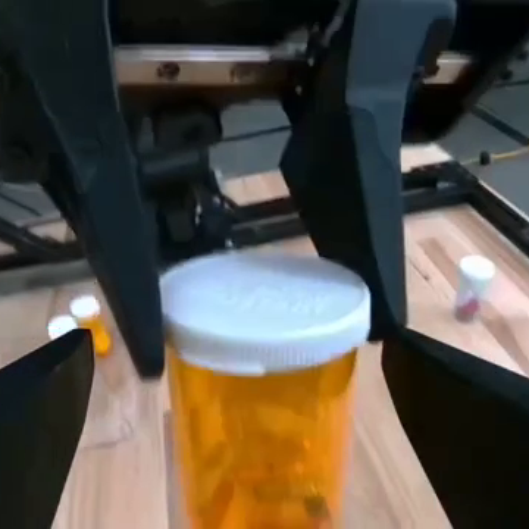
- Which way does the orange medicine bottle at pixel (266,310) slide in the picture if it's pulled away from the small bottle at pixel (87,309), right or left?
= right
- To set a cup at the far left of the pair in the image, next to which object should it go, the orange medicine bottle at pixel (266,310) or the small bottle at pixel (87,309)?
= the small bottle
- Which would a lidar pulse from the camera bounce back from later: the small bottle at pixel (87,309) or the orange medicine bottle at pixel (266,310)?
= the small bottle
